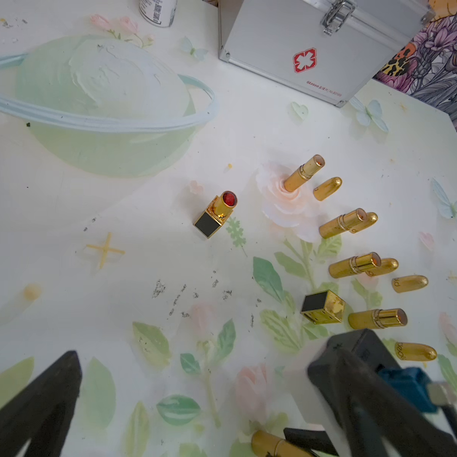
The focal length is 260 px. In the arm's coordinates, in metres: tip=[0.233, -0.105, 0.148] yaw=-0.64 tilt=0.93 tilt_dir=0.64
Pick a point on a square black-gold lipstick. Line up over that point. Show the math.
Square black-gold lipstick: at (217, 213)
Spot straight below the gripper: (149, 350)
Offset right in the image: about 0.050 m
Offset up in the image: about 0.114 m
Image right, in the arm's axes = (cos(yaw), sin(yaw)) = (cos(-0.64), sin(-0.64)) = (0.802, -0.597)
Image up, in the arm's axes = (-sin(yaw), cos(yaw)) = (0.597, 0.802)
Move = offset right * image right + offset up * image up = 0.050 * (0.802, -0.597) + 0.114 * (0.597, 0.802) = (0.108, 0.062) m
New position = tip + move = (0.233, -0.105) + (0.108, 0.062) = (0.341, -0.043) m
Distance to move = sqrt(0.108^2 + 0.062^2) = 0.125 m
Lined up before the move (within 0.02 m)? 0.125 >= 0.02, so no
